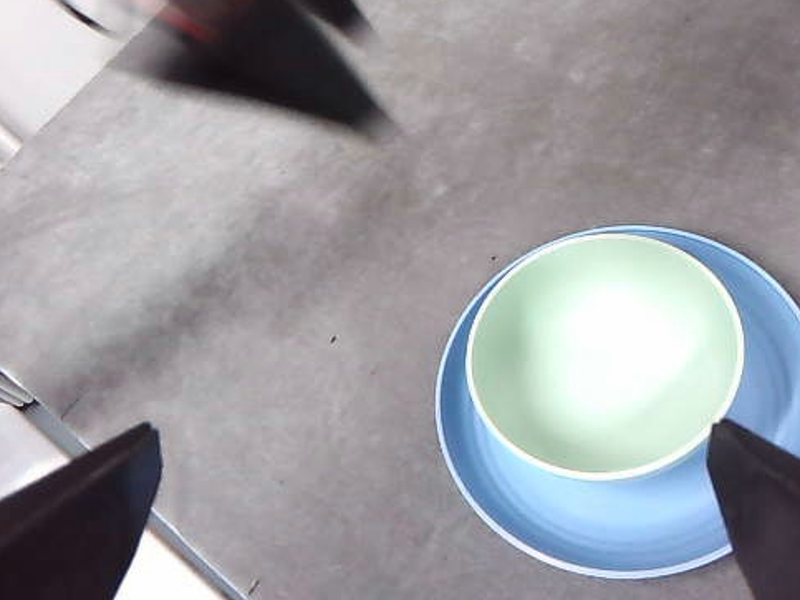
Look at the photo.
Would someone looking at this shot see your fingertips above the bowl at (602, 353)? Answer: no
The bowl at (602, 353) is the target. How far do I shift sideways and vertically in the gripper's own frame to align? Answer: 9.6 centimetres to the right, 13.0 centimetres down
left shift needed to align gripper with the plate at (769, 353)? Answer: no
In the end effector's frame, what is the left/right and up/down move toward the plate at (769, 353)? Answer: 17.6 centimetres to the right, 11.3 centimetres down
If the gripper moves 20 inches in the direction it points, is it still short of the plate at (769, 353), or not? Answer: no
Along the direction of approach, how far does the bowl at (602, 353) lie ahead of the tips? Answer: ~27.7 centimetres
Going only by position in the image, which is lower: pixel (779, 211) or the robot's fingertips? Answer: the robot's fingertips
